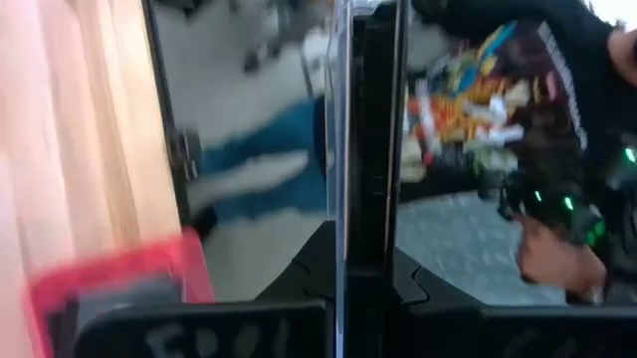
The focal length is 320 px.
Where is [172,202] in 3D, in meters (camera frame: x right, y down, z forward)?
(-0.232, 0.032, 0.502)

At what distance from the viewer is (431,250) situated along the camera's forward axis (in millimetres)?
2088

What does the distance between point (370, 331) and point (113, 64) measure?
55.5 cm

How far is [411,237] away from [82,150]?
1.964 m

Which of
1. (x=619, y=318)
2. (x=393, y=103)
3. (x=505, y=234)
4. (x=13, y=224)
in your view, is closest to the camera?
(x=619, y=318)

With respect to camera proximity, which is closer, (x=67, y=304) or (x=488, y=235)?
(x=67, y=304)

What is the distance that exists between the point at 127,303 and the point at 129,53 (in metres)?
0.372

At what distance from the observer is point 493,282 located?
193.9 cm

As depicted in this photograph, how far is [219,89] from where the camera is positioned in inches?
69.05

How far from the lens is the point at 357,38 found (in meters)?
0.061

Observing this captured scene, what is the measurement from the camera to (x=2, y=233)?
0.341 m

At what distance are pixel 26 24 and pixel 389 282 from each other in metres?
0.553

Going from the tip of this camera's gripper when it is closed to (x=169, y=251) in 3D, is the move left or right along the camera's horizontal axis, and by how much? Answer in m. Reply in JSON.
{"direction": "left", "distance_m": 0.223}

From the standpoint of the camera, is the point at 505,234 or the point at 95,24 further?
the point at 505,234

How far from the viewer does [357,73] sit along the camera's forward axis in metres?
0.063

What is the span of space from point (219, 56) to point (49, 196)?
161.7cm

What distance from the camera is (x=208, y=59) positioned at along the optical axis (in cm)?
174.0

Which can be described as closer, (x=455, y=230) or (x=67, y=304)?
(x=67, y=304)

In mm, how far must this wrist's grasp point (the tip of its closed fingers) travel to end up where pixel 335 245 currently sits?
24

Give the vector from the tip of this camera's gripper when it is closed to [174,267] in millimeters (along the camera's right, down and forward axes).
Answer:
(-219, 102, 347)

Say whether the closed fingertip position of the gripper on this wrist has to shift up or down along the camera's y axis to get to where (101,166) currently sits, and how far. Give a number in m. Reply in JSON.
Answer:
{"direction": "up", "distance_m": 0.040}

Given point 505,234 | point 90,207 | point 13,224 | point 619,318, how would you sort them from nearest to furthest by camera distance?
1. point 619,318
2. point 13,224
3. point 90,207
4. point 505,234

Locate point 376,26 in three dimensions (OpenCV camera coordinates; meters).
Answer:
(0.010, -0.029, 0.060)

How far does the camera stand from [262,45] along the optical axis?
2.039m

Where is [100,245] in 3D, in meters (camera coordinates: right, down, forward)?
(-0.284, 0.081, 0.410)

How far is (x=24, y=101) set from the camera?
381 millimetres

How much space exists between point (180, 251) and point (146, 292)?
0.229 feet
